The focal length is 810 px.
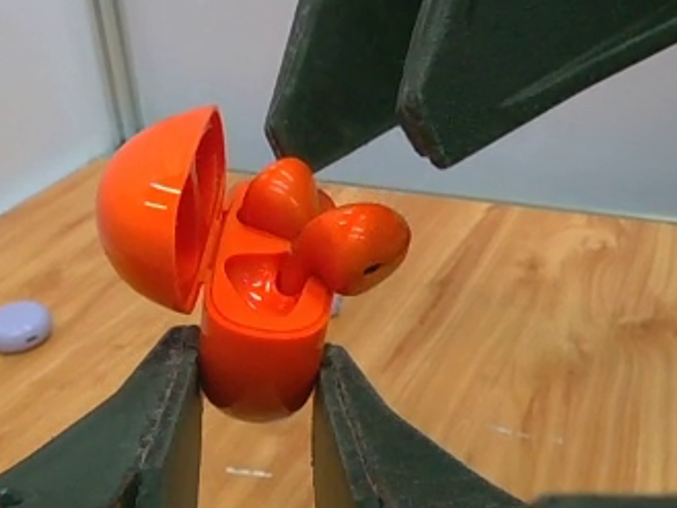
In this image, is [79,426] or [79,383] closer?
[79,426]

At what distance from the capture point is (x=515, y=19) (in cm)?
11.5

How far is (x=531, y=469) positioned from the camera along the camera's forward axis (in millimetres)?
436

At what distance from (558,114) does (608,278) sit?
22.3 cm

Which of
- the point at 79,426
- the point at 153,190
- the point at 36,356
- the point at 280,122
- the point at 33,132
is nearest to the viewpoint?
the point at 79,426

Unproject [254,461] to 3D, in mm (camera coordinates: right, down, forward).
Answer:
(-48, 117, 450)

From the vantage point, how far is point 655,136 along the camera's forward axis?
0.745 meters

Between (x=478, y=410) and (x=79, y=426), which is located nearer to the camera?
(x=79, y=426)

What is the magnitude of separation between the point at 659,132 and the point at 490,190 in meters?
0.165

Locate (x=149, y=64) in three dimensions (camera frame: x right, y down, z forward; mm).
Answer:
(-223, -222, 928)

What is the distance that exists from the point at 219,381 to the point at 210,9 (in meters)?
0.801

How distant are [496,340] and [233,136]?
0.486 metres

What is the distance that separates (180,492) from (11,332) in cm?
49.7

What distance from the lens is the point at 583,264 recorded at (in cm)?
62.5

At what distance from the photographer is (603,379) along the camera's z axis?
0.502m

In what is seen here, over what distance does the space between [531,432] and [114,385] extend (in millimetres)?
261

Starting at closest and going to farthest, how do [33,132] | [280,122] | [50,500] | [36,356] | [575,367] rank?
1. [50,500]
2. [280,122]
3. [575,367]
4. [36,356]
5. [33,132]

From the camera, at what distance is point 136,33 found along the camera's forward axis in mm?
915

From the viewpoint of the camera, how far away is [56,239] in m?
0.714

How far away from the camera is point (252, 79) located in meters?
0.885

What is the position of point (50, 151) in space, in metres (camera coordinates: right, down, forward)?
(-0.321, -0.115, 0.870)

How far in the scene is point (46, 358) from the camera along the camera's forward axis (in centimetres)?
54.8

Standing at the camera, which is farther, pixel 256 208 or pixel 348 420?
pixel 256 208
